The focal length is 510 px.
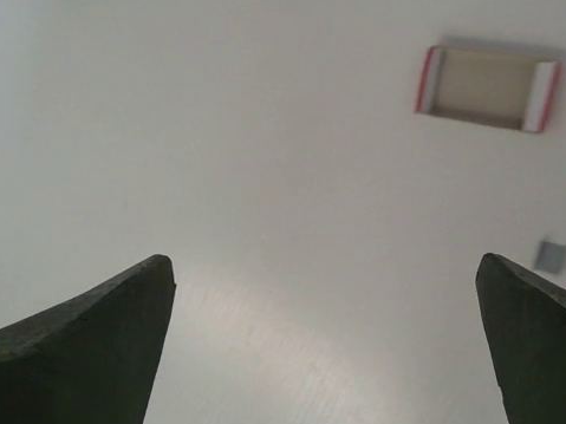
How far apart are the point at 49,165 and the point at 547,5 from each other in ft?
1.26

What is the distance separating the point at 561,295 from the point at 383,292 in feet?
0.67

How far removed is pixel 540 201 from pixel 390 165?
0.281 ft

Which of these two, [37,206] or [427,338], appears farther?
[37,206]

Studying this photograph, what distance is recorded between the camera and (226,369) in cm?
36.5

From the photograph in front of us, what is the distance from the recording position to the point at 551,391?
3.79 inches

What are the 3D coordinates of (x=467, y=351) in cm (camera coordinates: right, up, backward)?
(10.6, -8.0, -28.3)

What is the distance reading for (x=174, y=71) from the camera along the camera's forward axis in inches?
14.48

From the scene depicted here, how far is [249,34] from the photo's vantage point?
33.6 centimetres

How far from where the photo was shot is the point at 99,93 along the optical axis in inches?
15.86

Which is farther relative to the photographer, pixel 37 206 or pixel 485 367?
pixel 37 206

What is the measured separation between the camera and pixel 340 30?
1.002ft

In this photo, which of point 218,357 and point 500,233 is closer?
point 500,233

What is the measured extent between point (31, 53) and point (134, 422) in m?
0.40

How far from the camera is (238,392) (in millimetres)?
362

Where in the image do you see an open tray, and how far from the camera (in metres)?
[488,87], 0.265 metres

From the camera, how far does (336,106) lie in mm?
310

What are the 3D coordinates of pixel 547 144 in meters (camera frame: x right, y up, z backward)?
(0.140, 0.036, -0.255)
